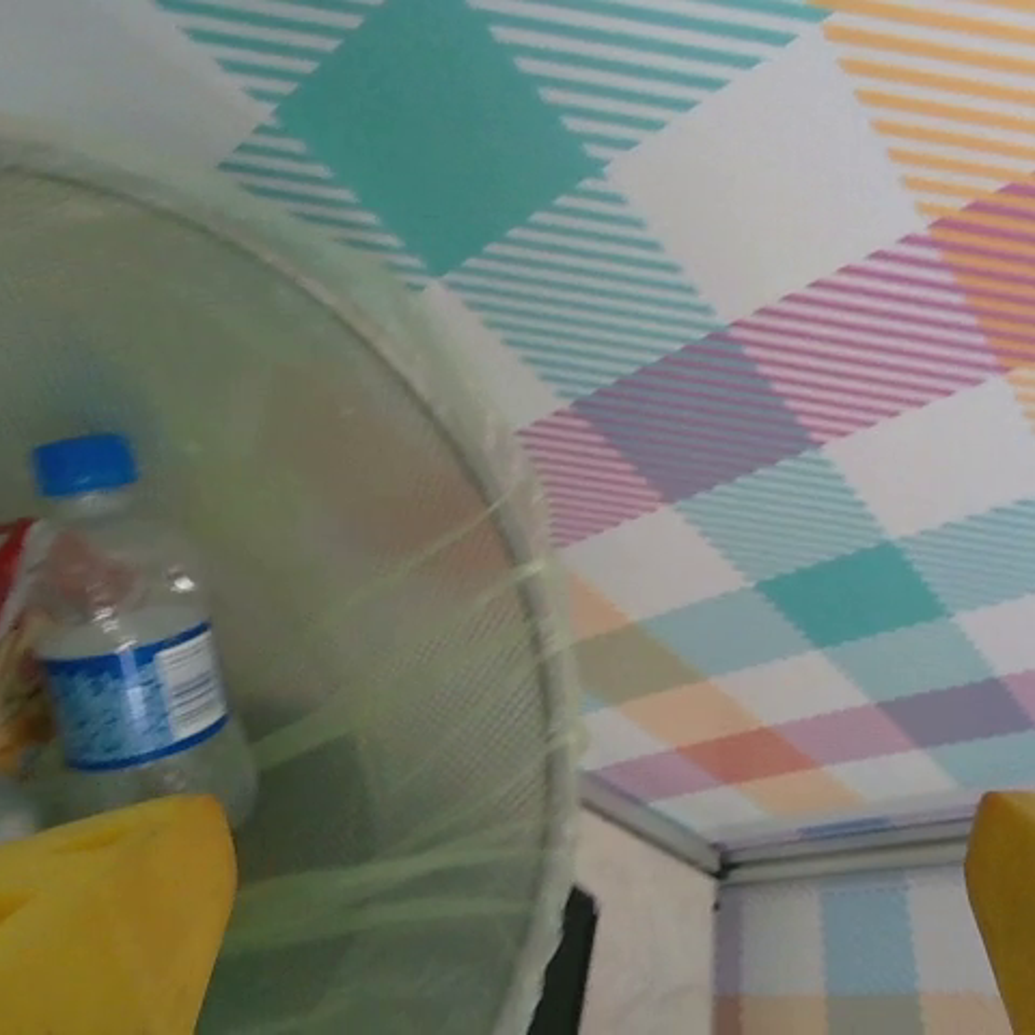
The distance from the camera to the blue cap is 290 millimeters.
The blue cap is approximately 18 millimeters in width.
